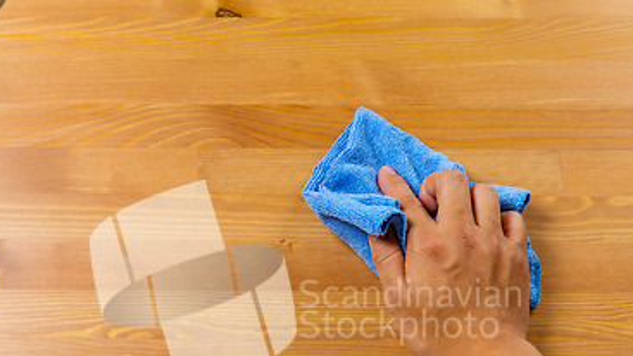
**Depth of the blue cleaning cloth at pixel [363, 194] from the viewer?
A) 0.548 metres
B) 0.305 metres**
A

